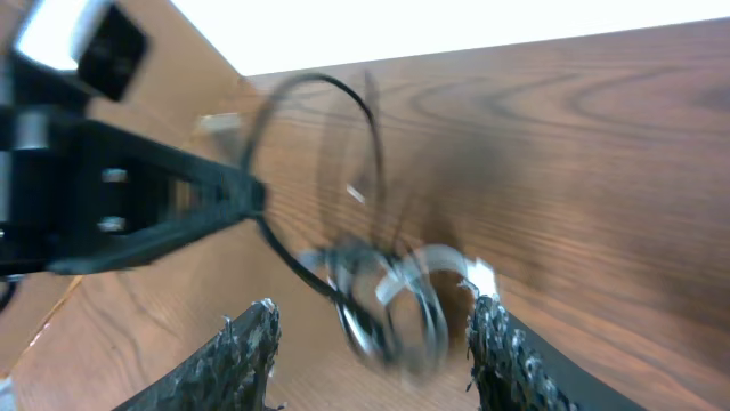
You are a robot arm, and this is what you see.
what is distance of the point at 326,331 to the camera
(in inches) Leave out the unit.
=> 15.1
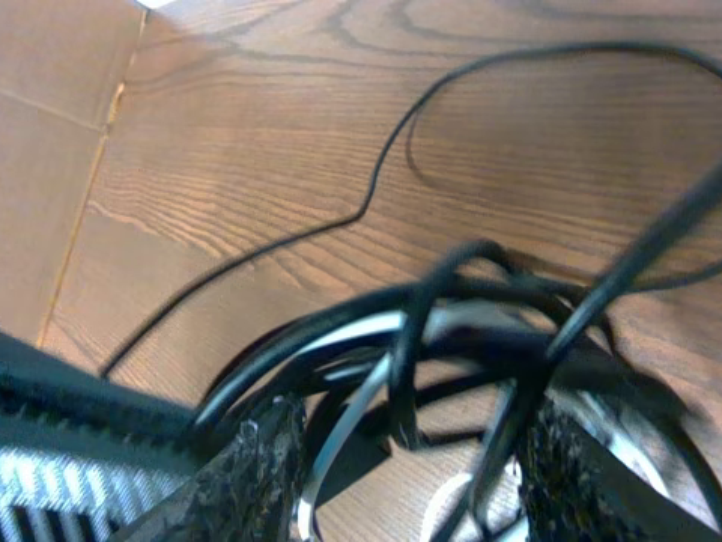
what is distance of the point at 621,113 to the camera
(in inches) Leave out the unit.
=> 10.5
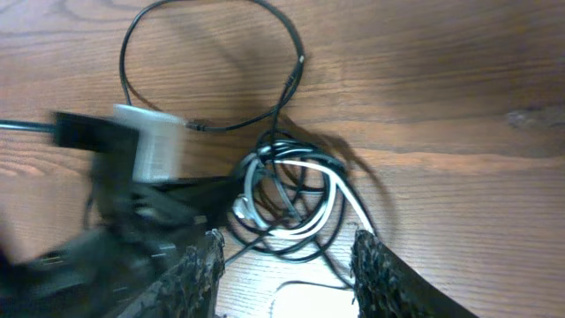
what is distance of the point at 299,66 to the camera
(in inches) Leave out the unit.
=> 11.3
